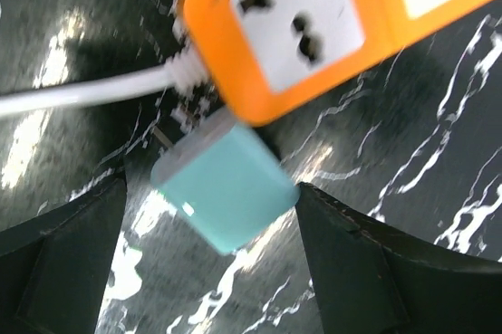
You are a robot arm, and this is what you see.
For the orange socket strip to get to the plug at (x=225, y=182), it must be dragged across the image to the left.
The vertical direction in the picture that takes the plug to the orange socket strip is up.
